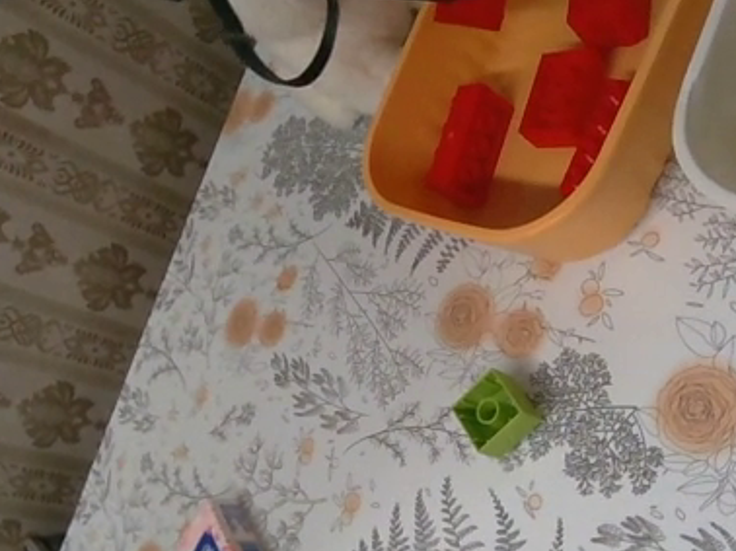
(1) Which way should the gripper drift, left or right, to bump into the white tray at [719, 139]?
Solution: right
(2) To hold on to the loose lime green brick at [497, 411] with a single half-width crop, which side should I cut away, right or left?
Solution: left
